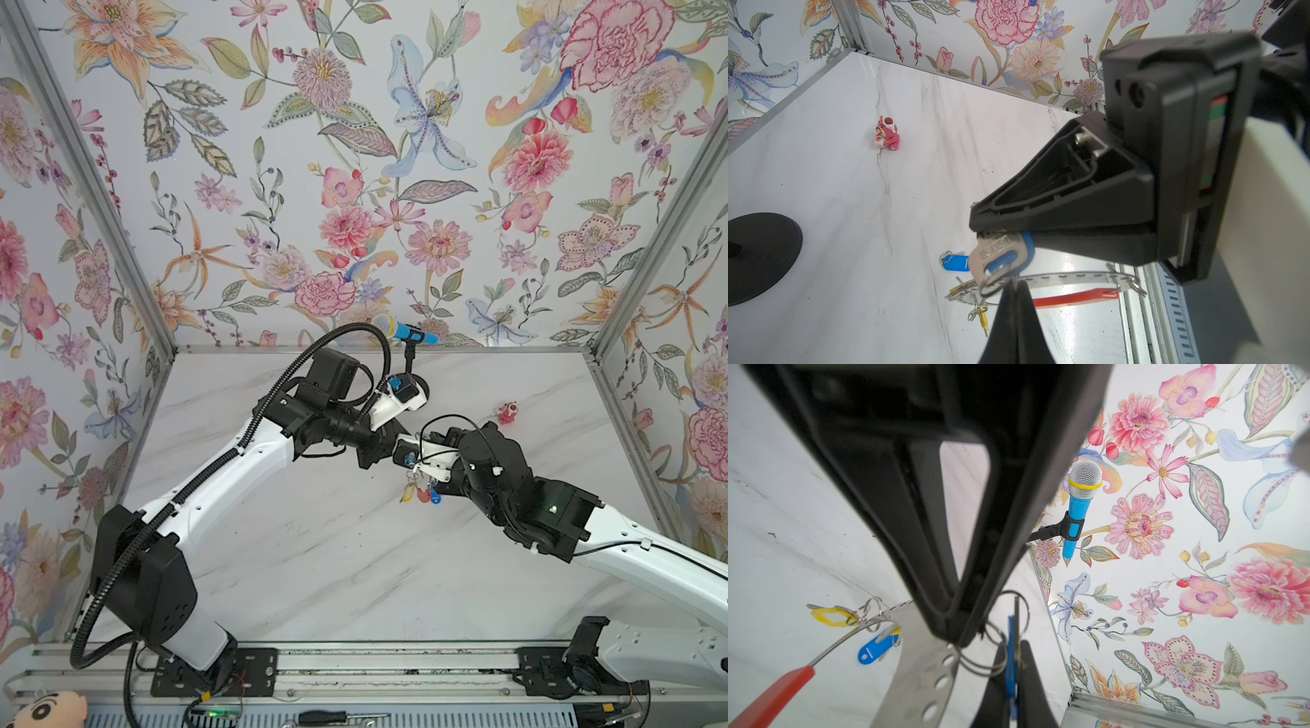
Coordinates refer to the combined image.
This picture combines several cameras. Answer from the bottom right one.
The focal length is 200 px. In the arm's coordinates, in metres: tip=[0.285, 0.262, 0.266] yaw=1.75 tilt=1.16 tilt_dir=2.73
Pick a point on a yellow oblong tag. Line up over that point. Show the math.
Yellow oblong tag: at (830, 616)
Spot straight below the gripper: (837, 639)
Gap right in the image ~ -0.013 m
Gap up in the image ~ 0.023 m
Image right, in the arm's axes = (cos(yaw), sin(yaw)) = (cos(1.75), sin(1.75)) = (-0.178, 0.984)
Image up, in the arm's axes = (-sin(yaw), cos(yaw)) = (-0.984, -0.178)
Move = gap right * image right + gap up * image up = -0.013 * (-0.178, 0.984) + 0.023 * (-0.984, -0.178) = (-0.020, -0.017) m
Target = tip + move = (0.285, 0.262) + (-0.020, -0.017) = (0.265, 0.245) m
Distance to move = sqrt((-0.020)**2 + (-0.017)**2) = 0.026 m
Lined up before moving (within 0.02 m)? 0.026 >= 0.02, so no
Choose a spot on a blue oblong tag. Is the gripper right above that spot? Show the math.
Blue oblong tag: at (874, 649)
Spot straight below the gripper: (837, 639)
Gap right in the image ~ 0.041 m
Gap up in the image ~ -0.013 m
Image right, in the arm's axes = (cos(yaw), sin(yaw)) = (cos(1.75), sin(1.75)) = (-0.178, 0.984)
Image up, in the arm's axes = (-sin(yaw), cos(yaw)) = (-0.984, -0.178)
Move = gap right * image right + gap up * image up = 0.041 * (-0.178, 0.984) + (-0.013) * (-0.984, -0.178) = (0.005, 0.043) m
Target = tip + move = (0.285, 0.262) + (0.005, 0.043) = (0.290, 0.305) m
Distance to move = sqrt(0.005**2 + 0.043**2) = 0.043 m
Lined up (within 0.02 m)? 0.043 >= 0.02, so no
